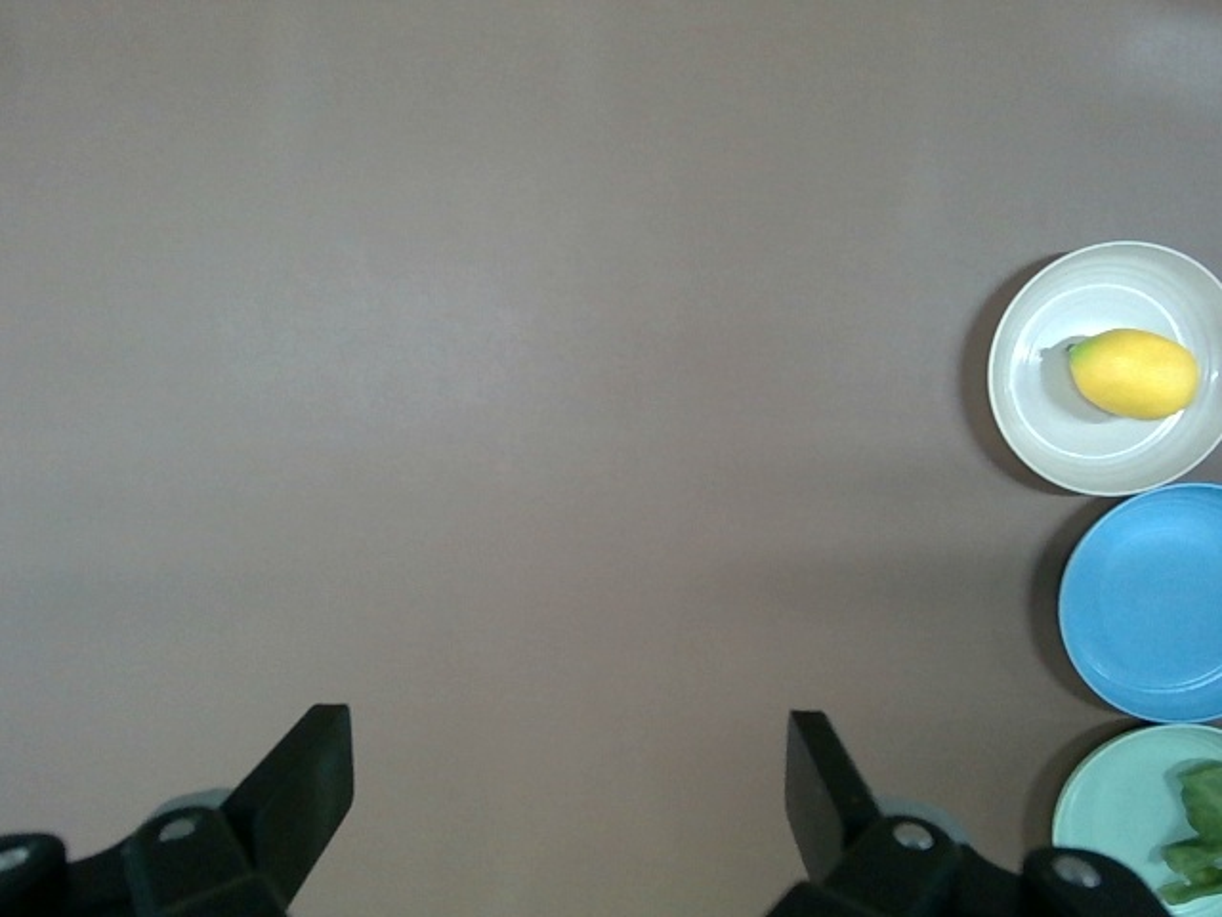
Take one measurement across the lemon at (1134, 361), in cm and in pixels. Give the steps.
True size ≈ 6.5 cm
Opposite edges: (1134, 329), (1134, 417)
Size in the image = 417 - 329 = 88 px
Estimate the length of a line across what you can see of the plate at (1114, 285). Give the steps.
True size ≈ 19.6 cm
Opposite edges: (1104, 243), (1104, 493)
Size in the image = 493 - 243 = 250 px
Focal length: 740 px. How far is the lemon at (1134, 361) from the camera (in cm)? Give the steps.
Distance = focal length * true size / size in the image = 740 * 6.5 / 88 = 54.7 cm
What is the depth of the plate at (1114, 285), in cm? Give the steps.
Distance = focal length * true size / size in the image = 740 * 19.6 / 250 = 58.0 cm
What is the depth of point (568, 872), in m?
0.652
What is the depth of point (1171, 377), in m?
0.527
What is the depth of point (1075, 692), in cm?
62.3
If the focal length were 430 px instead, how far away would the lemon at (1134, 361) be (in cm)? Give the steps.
Distance = focal length * true size / size in the image = 430 * 6.5 / 88 = 31.8 cm
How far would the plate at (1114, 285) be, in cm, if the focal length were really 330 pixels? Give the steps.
Distance = focal length * true size / size in the image = 330 * 19.6 / 250 = 25.9 cm
